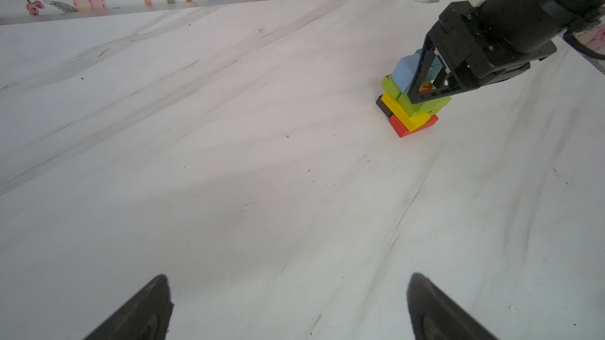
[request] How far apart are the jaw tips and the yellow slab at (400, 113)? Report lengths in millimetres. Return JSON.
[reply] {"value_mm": 291}
